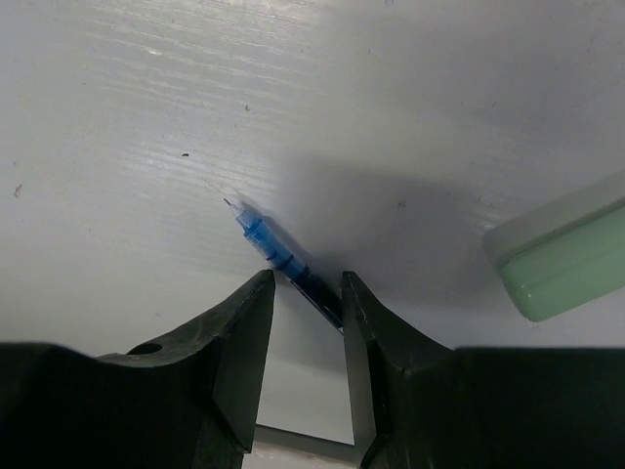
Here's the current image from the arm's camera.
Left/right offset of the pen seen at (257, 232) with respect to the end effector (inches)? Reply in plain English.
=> To be in line with the pen seen at (257, 232), the fingertips should slide 0.7 inches to the left.
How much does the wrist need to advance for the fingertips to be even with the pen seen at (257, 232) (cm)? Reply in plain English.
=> In the gripper's forward direction, the gap from the tips to the pen seen at (257, 232) measures 0.8 centimeters.
